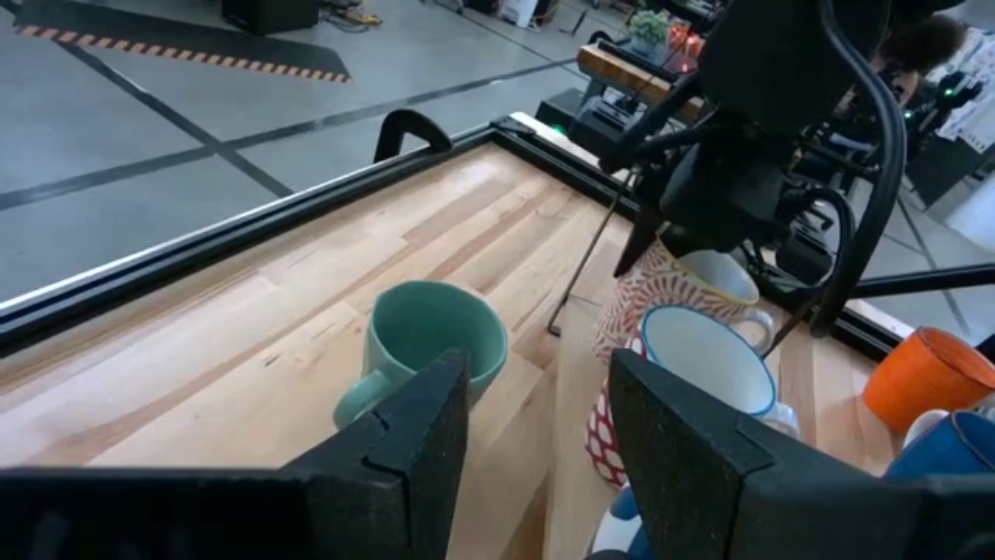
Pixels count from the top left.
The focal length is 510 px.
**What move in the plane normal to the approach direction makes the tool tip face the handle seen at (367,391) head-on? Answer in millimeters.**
left 85, then down 97

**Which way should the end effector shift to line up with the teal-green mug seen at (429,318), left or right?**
left

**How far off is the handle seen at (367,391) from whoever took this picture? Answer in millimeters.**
282

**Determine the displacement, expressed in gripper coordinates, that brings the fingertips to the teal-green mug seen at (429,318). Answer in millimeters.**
left 61, then down 89, then forward 231

